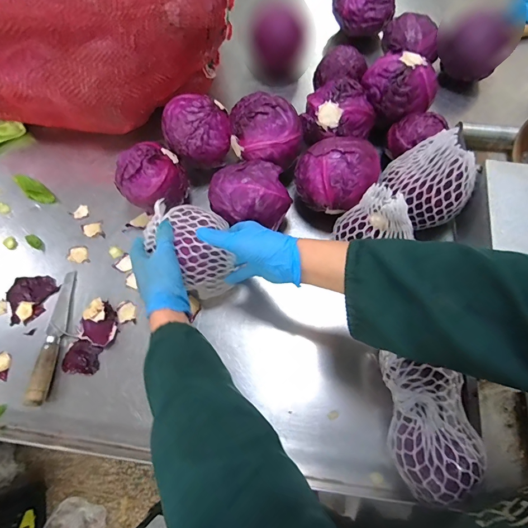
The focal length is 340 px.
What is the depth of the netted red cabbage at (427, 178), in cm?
52.4
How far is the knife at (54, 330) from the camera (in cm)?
52.5
